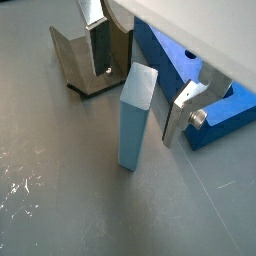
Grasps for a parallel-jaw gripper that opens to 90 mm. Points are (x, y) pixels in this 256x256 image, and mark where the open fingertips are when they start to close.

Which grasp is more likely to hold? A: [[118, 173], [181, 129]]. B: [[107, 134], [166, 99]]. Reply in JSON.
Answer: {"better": "B", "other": "slips"}

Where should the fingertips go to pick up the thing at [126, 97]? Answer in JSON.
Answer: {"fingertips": [[115, 103], [159, 120]]}

